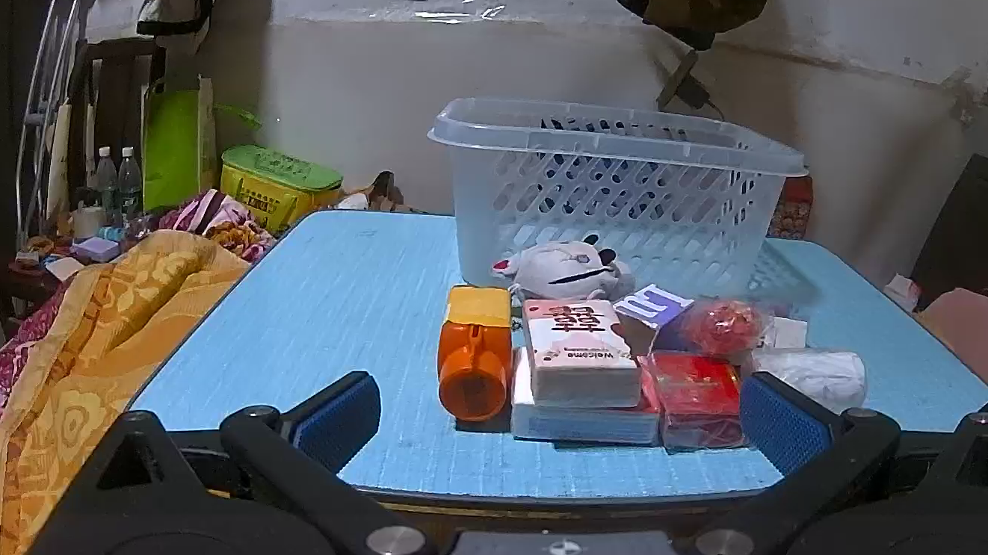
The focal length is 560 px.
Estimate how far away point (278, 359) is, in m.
0.306
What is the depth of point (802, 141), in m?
1.197
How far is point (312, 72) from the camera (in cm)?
113.1
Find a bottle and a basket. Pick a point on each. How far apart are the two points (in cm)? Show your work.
Bottle: at (104, 176), depth: about 105.7 cm
Basket: at (677, 193), depth: about 39.1 cm
Gap across the image: about 124.7 cm
Depth gap = 105.7 - 39.1 = 66.6 cm
Distance = sqrt(gap across the image^2 + depth gap^2) = sqrt(124.7^2 + 66.6^2) = 141.4 cm
